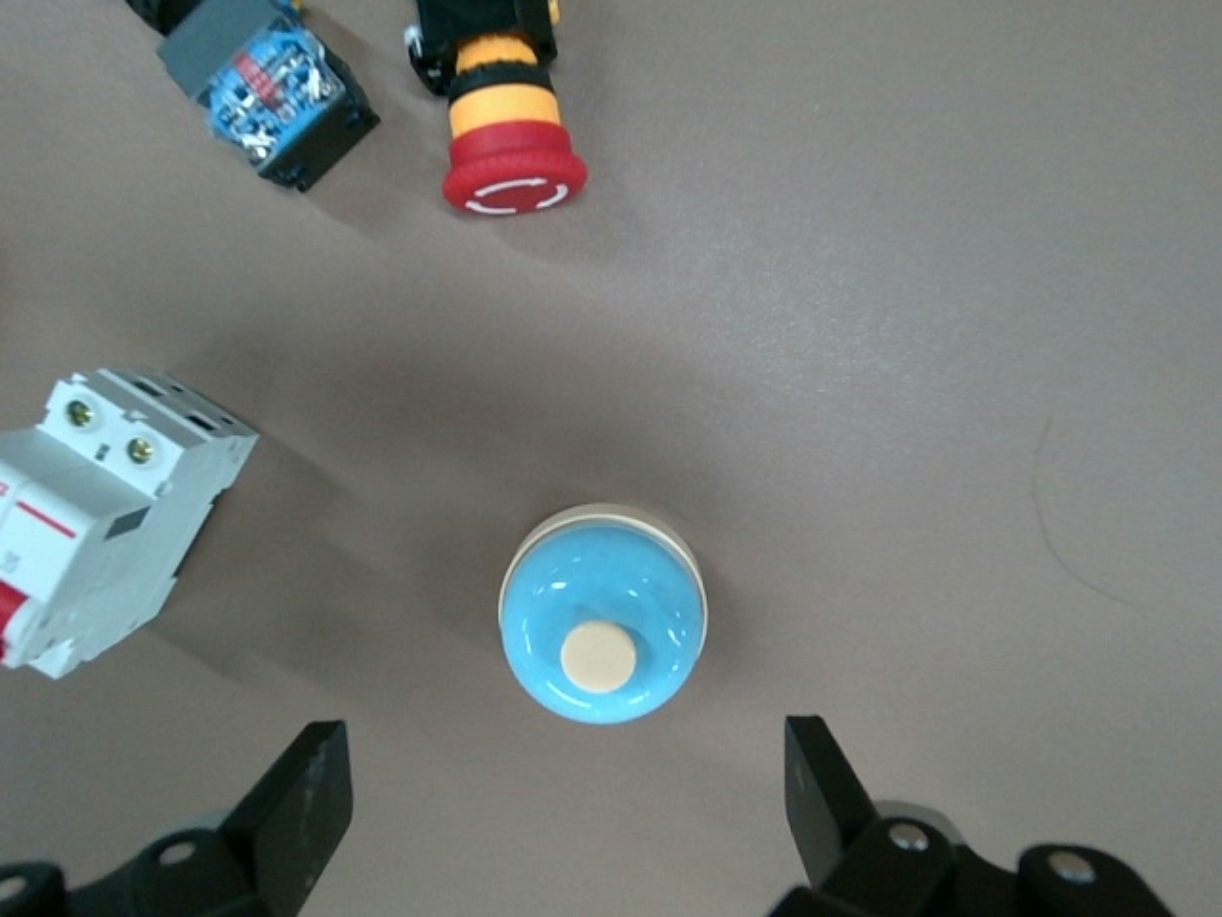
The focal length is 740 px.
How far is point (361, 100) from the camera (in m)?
0.198
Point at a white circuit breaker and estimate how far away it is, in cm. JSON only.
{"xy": [111, 486], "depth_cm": 18.2}
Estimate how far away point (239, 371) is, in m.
0.225
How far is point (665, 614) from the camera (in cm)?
19.9
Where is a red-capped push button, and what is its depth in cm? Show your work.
Location: (510, 167)
Endpoints: (451, 168), (587, 168)
Span in pixels = 587 - 451 = 136 px
Real span: about 3.4 cm
Distance = focal length * real span / span in pixels = 740 * 3.4 / 136 = 18.5 cm
